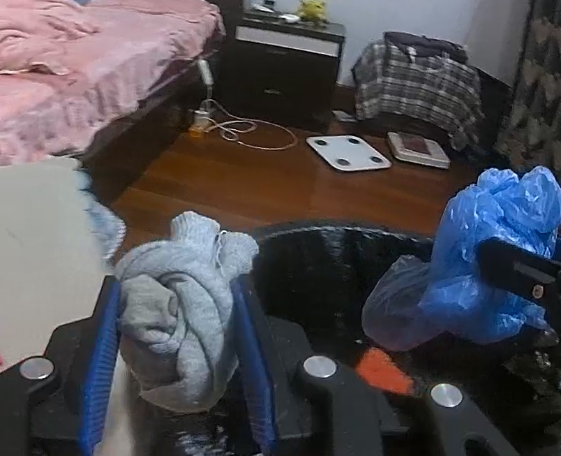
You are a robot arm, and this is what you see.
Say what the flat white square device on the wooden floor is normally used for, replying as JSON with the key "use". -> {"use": "measuring body weight"}
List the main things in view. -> bed, nightstand, scale, white cable, plaid cloth, blue plastic bag, grey sock, black bin, gripper
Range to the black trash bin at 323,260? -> 1.4 feet
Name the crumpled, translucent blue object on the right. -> a plastic bag
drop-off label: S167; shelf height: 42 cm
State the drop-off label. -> S167
